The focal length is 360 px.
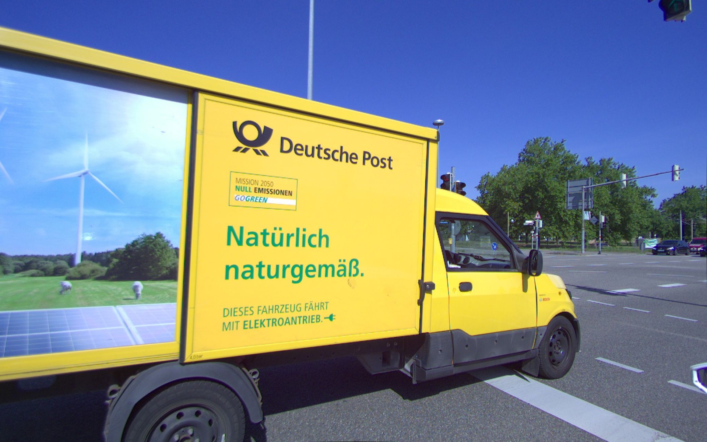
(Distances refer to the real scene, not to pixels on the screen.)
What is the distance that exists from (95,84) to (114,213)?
611 mm

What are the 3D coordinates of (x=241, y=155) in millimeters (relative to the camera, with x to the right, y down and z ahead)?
(-658, -375, 2074)

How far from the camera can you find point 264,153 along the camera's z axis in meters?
2.14

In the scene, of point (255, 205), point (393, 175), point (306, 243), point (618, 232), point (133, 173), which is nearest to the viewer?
point (133, 173)

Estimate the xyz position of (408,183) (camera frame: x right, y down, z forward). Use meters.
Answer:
(0.44, -0.32, 3.04)

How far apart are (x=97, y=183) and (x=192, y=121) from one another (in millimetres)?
546

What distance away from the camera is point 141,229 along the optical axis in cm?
184

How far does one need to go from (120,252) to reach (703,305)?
10.4 meters

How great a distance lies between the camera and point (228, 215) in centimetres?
203

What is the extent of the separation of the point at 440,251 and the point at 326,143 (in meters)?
2.31

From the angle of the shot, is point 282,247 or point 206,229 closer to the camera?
point 206,229

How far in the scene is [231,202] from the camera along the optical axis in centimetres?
208

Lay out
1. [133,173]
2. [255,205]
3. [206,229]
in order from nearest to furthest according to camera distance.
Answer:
[133,173]
[206,229]
[255,205]

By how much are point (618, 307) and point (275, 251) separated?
7.86 meters

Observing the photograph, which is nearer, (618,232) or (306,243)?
(306,243)

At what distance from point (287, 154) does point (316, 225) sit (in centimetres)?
46

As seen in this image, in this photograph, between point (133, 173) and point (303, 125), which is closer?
point (133, 173)

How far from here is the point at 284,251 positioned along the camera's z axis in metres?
2.19

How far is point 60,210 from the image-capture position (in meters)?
1.70

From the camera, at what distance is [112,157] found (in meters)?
1.76

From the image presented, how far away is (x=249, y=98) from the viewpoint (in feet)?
6.73

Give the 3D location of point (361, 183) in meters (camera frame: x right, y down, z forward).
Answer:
(0.04, -0.26, 2.46)

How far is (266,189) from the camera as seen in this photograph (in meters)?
2.17
